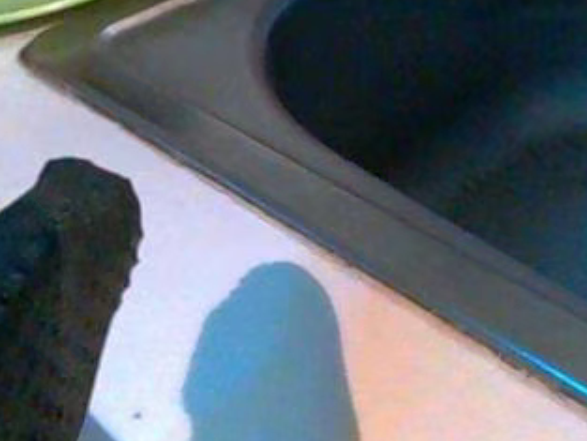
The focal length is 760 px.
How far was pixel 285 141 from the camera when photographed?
0.221 meters

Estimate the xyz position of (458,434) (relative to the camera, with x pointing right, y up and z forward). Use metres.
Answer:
(0.031, -0.040, 0.146)

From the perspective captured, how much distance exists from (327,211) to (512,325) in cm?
5.7

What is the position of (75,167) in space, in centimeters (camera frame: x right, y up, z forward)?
(-2.7, 0.7, 9.4)

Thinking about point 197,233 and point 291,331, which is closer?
point 291,331

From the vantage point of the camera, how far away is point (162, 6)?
292mm

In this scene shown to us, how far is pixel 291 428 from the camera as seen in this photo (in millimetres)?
151

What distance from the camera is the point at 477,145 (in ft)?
1.493

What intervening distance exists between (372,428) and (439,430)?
0.50 inches

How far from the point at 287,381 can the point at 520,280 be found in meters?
0.058

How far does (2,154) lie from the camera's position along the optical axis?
22.7 cm

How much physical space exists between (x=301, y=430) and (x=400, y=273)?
45 millimetres

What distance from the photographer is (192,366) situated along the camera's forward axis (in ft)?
0.537

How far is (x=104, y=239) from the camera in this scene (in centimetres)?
9.1

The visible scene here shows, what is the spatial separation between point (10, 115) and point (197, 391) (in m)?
0.129

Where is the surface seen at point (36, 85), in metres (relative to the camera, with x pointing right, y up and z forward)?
(-0.087, 0.046, 0.256)

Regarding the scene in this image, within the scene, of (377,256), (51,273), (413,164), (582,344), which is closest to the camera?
(51,273)

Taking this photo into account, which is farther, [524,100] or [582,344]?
[524,100]

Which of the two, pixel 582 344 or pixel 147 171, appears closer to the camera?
pixel 582 344

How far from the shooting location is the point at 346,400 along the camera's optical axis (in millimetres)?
154

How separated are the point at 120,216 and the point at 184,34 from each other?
192 millimetres

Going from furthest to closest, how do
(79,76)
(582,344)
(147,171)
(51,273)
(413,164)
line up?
(413,164) > (79,76) > (147,171) > (582,344) > (51,273)

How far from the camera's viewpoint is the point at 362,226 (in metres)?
0.191
